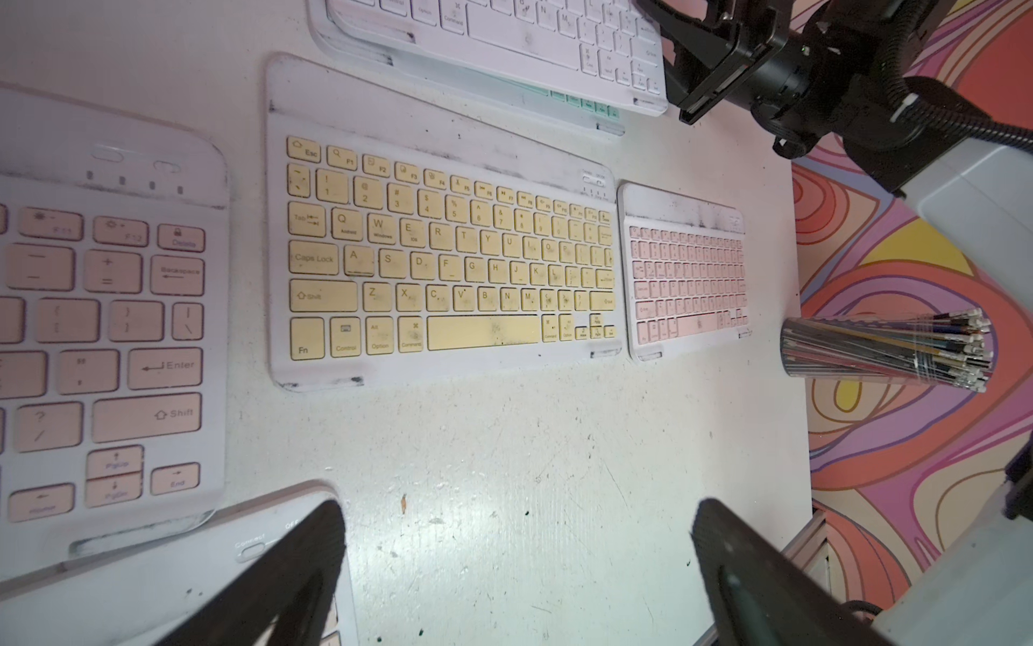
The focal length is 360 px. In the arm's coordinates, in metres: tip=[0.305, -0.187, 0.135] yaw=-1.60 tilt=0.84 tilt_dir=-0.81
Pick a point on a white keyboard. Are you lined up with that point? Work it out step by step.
White keyboard: at (113, 187)
Where the gripper would land if lowered straight down: (377, 438)
Gap right in the picture ~ -0.100 m
Gap up in the picture ~ 0.101 m
Picture right, in the arm's axes = (cos(yaw), sin(yaw)) = (cos(-1.60), sin(-1.60)) = (-0.029, -1.000)
Picture up, in the arm's axes = (-sin(yaw), cos(yaw)) = (1.000, -0.029)
Move = gap right * picture right + gap up * picture up = -0.100 * (-0.029, -1.000) + 0.101 * (1.000, -0.029) = (0.104, 0.097) m
Target = tip + move = (0.305, -0.187) + (0.104, 0.097) = (0.409, -0.090) m
Distance to move = sqrt(0.104**2 + 0.097**2) = 0.142 m
Lined up (within 0.02 m)? 0.142 >= 0.02, so no
